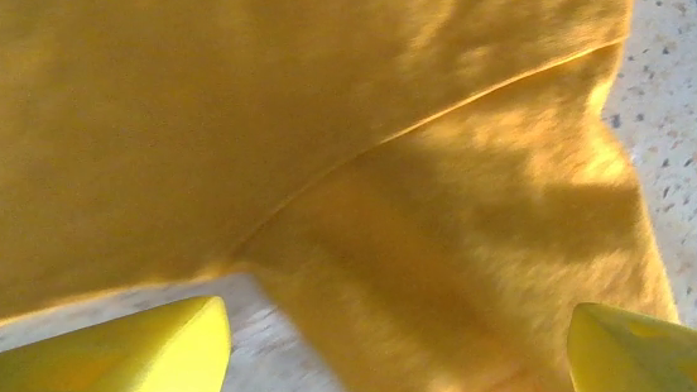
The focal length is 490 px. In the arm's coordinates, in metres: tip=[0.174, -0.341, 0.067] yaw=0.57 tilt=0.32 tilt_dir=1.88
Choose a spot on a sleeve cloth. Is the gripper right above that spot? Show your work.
Sleeve cloth: at (466, 261)
Spot straight below the gripper: (386, 258)
Offset right in the picture ≈ 0.019 m
Offset up in the picture ≈ 0.002 m
Picture right, in the arm's axes = (cos(yaw), sin(yaw)) = (cos(0.57), sin(0.57)) = (0.842, 0.540)
Picture up, in the arm's axes = (-sin(yaw), cos(yaw)) = (-0.540, 0.842)
Move = offset right × picture right + offset up × picture up = 0.019 × (0.842, 0.540) + 0.002 × (-0.540, 0.842) = (0.015, 0.012) m
Target = tip + move = (0.174, -0.341) + (0.015, 0.012) = (0.189, -0.329) m
Length of the move = √(0.015² + 0.012²) = 0.019 m
Lined up (within 0.02 m)? 0.019 < 0.02, so yes
